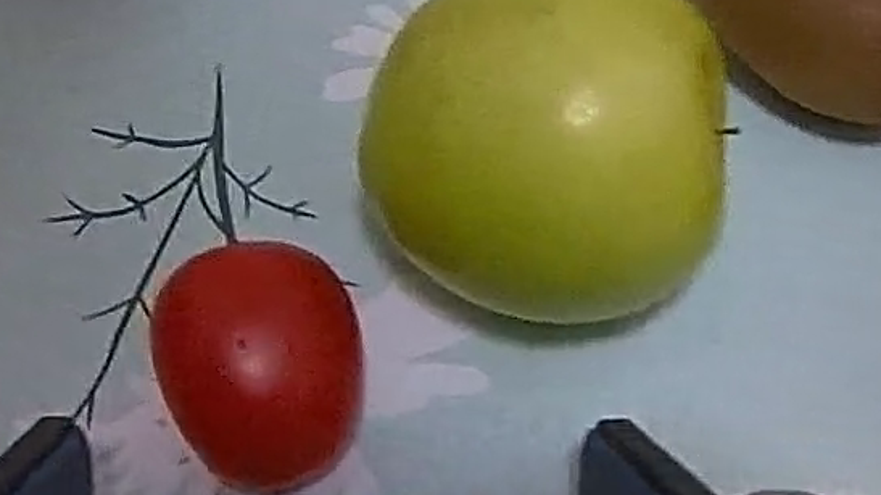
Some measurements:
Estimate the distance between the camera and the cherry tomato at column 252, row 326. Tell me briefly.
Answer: 16.1 centimetres.
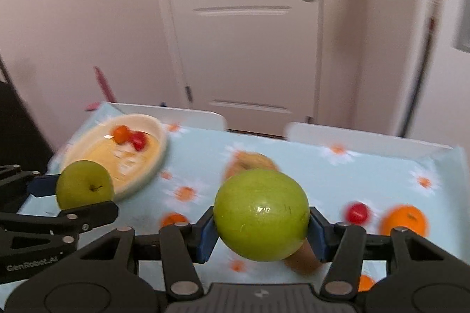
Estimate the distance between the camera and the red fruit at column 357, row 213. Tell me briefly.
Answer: 28.6 centimetres.
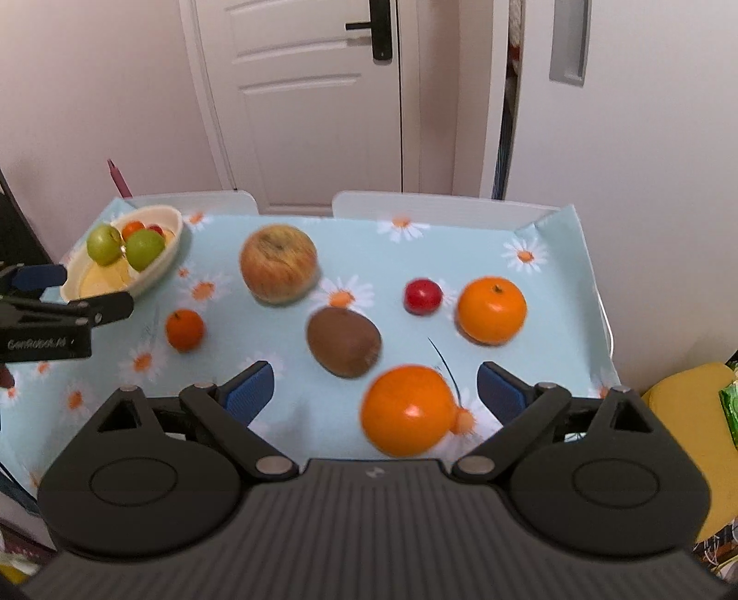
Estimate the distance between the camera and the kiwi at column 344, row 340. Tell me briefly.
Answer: 24.6 centimetres.
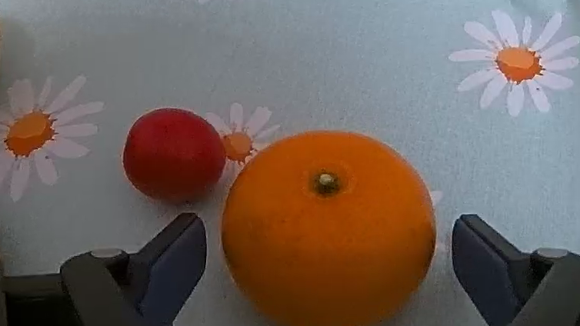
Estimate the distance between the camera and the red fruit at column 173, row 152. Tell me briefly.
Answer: 17.5 centimetres.
